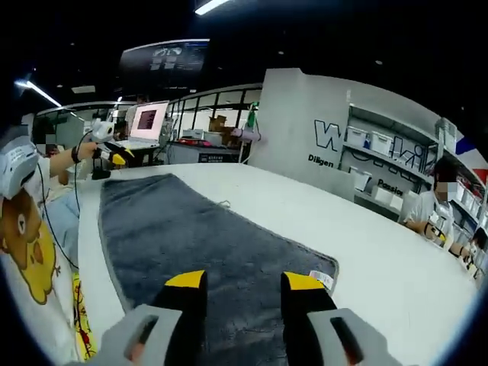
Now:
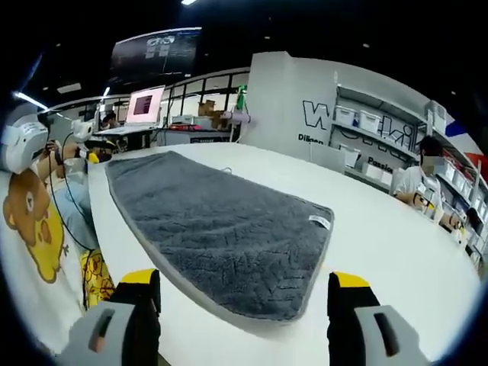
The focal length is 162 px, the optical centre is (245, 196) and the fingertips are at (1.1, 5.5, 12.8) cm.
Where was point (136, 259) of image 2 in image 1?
[114, 316]
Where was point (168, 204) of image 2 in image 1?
[150, 250]
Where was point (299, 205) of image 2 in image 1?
[299, 256]
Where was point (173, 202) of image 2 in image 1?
[155, 247]
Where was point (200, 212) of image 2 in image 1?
[182, 265]
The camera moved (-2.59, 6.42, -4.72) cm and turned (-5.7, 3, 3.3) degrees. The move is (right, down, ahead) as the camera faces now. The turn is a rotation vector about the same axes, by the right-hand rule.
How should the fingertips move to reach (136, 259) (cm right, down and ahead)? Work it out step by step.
In image 1: (114, 316)
Lens distortion: too large to triangulate
Depth ≈ 16.3 cm
Right of the camera ≈ -14.1 cm
Down from the camera ≈ 8.1 cm
From the fingertips = (right, down, depth) − fingertips = (-14.1, 8.1, 16.3) − (1.1, 5.5, 12.8) = (-15.2, 2.6, 3.5) cm
Between the fingers? no
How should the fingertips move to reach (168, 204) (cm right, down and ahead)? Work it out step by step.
In image 1: (150, 250)
Lens distortion: too large to triangulate
Depth ≈ 28.0 cm
Right of the camera ≈ -14.4 cm
Down from the camera ≈ 1.5 cm
From the fingertips = (right, down, depth) − fingertips = (-14.4, 1.5, 28.0) − (1.1, 5.5, 12.8) = (-15.5, -4.0, 15.2) cm
Between the fingers? no
